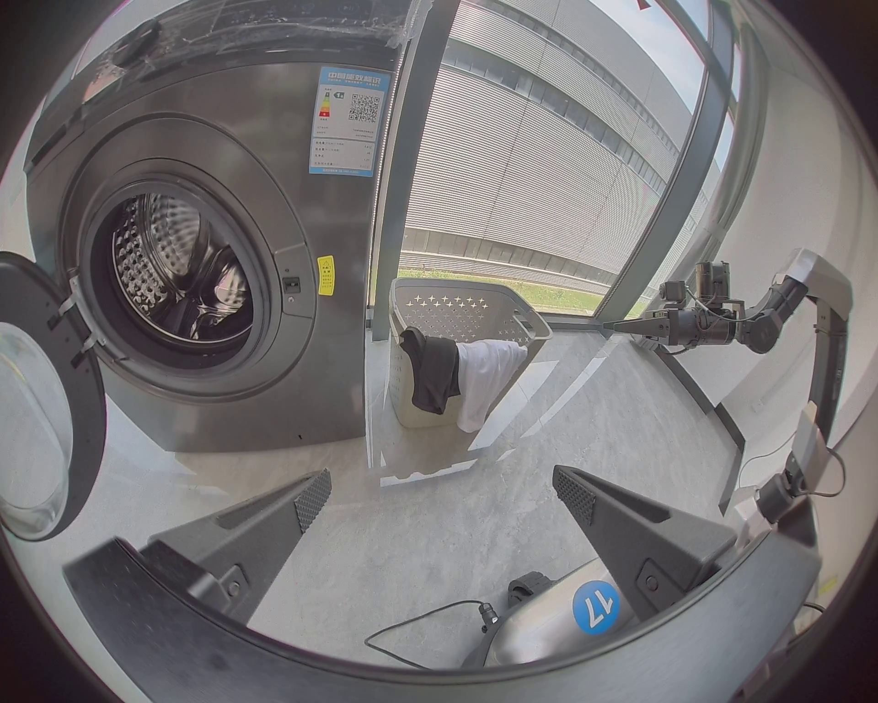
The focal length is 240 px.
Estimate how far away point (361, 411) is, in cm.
51.6
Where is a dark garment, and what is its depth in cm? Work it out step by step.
Pixel: (434, 357)
Edges: (413, 373), (458, 363)
Size in pixels = √((458 − 413)² + (373 − 363)²) = 46 px
Real size ≈ 8.7 cm
Distance = focal length × real size ÷ size in pixels = 240 × 8.7 ÷ 46 = 45.4 cm
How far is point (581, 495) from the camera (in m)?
0.073
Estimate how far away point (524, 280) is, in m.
1.030
